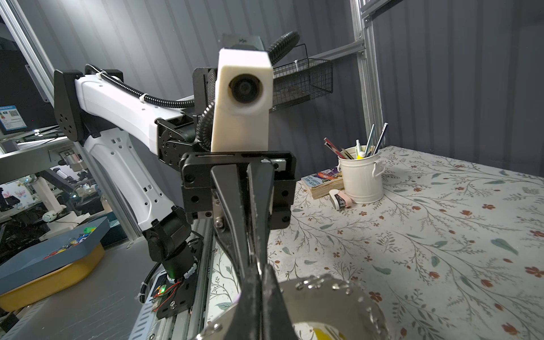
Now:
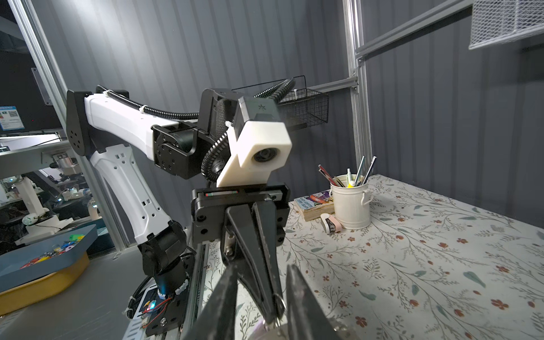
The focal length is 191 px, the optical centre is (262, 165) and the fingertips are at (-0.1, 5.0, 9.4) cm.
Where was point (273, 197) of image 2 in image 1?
[275, 164]
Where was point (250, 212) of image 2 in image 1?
[237, 171]
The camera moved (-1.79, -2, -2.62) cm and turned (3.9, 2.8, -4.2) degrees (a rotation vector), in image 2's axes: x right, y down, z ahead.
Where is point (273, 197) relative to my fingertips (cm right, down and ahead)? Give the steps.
Match in image 1: (275, 164)
Lens distortion: small, but non-square pixels can throw off triangulation
Depth by eye ≈ 20.0 cm
Right of the camera ≈ 1.2 cm
Down from the camera ≈ 3.1 cm
Offset = (right, down, depth) − fingertips = (1.2, 3.1, 20.0) − (-0.1, 5.0, 9.4) = (1.3, -1.9, 10.6) cm
Would the fingertips close on that exact spot? no
